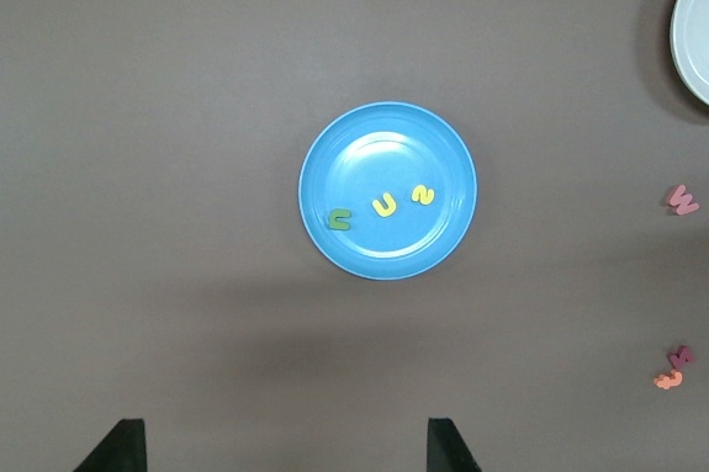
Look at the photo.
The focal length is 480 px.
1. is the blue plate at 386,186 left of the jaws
No
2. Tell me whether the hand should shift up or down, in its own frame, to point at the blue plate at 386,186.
up
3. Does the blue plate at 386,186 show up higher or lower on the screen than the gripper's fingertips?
Higher
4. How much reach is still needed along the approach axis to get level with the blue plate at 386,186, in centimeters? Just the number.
39.2
